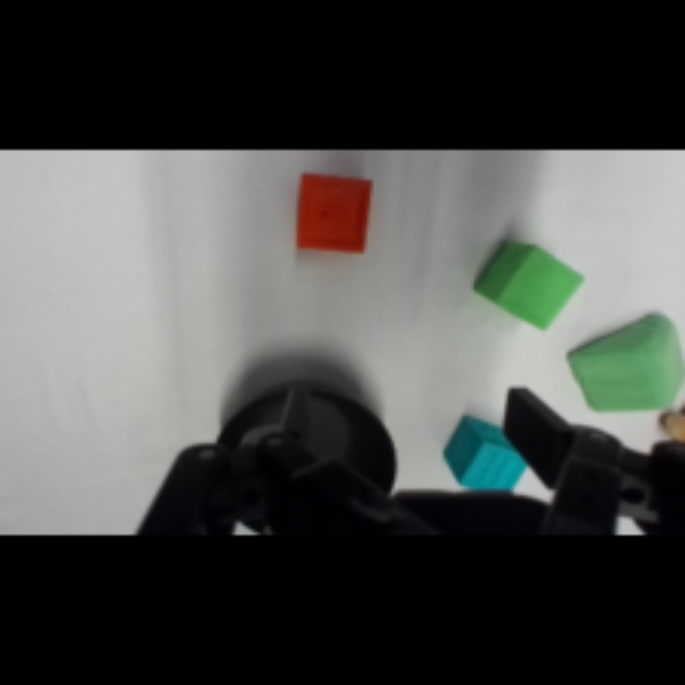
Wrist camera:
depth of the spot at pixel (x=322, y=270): 13.9 inches
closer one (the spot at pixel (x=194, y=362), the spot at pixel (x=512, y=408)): the spot at pixel (x=512, y=408)
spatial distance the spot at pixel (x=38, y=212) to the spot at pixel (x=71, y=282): 2.5 inches
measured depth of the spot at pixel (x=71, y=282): 13.6 inches
